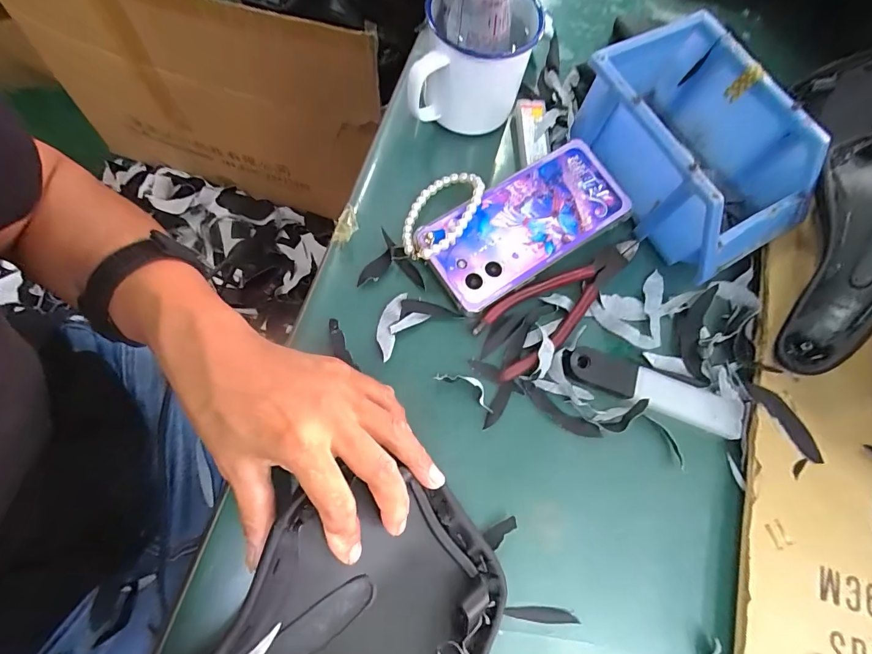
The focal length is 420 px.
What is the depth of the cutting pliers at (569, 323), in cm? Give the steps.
Opposite edges: (473, 333), (638, 245)
Actual size parallel to the image plane: about 14.1 cm
Apparent size = sqrt((638 - 473)^2 + (333 - 245)^2) = 187 px
Depth = focal length * actual size / apparent size = 420 * 14.1 / 187 = 31.7 cm
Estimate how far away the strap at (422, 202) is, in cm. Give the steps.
Opposite edges: (467, 172), (412, 259)
Actual size parallel to the image plane: about 8.0 cm
Apparent size = sqrt((467 - 412)^2 + (259 - 172)^2) = 103 px
Depth = focal length * actual size / apparent size = 420 * 8.0 / 103 = 32.6 cm
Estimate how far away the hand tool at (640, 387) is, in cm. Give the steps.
Opposite edges: (563, 358), (744, 425)
Actual size parallel to the image plane: about 13.7 cm
Apparent size = sqrt((744 - 563)^2 + (425 - 358)^2) = 193 px
Depth = focal length * actual size / apparent size = 420 * 13.7 / 193 = 29.8 cm
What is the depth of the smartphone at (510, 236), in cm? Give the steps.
Opposite edges: (439, 277), (607, 171)
Actual size parallel to the image plane: about 15.3 cm
Apparent size = sqrt((607 - 439)^2 + (277 - 171)^2) = 199 px
Depth = focal length * actual size / apparent size = 420 * 15.3 / 199 = 32.3 cm
